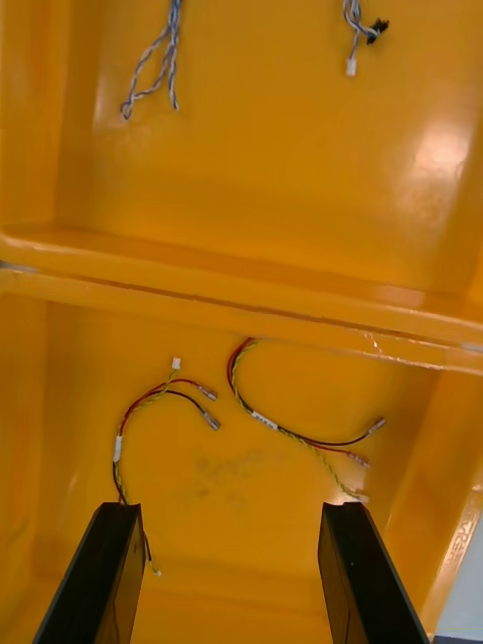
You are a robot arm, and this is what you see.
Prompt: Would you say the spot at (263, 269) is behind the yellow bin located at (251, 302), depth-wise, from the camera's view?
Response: Yes

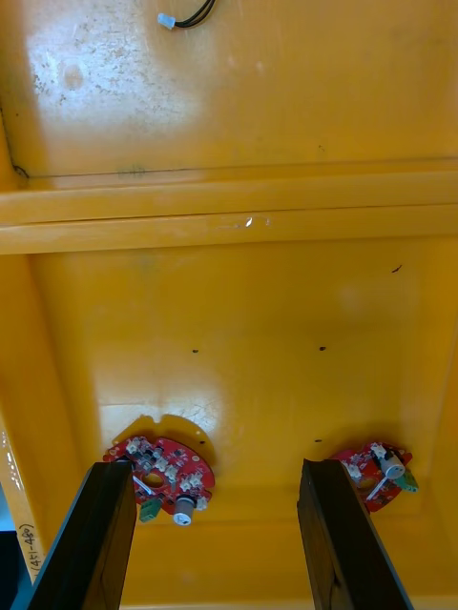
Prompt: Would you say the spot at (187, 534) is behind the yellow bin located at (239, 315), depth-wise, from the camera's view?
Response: Yes

